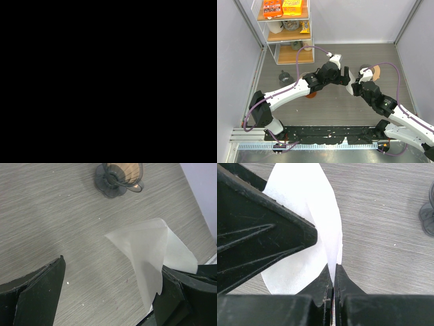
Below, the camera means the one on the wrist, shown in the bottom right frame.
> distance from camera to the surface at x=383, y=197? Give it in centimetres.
36.8 centimetres
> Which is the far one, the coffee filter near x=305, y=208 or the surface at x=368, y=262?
The surface at x=368, y=262
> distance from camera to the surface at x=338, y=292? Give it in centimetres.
8.4 centimetres
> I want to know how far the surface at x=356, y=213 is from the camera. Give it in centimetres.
37.2 centimetres
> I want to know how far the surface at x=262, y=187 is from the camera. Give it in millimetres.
176 millimetres
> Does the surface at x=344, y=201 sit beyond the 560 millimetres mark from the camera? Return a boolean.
False
